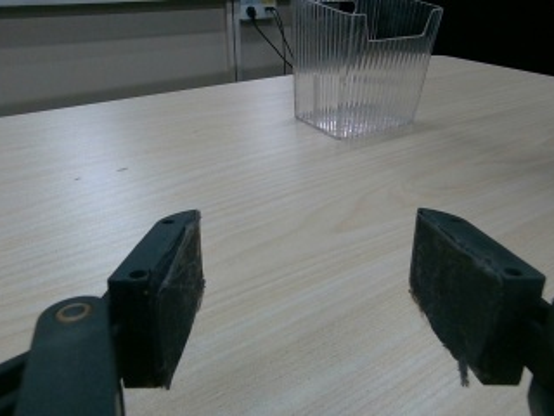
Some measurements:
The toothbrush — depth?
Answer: I'd need a view that shows the toothbrush, and this one doesn't.
Can the camera see the holder right now?
Answer: Yes
How much distance separates the camera from point <528, 241>?
Answer: 9.3 in
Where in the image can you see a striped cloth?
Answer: I can't spot any striped cloth.
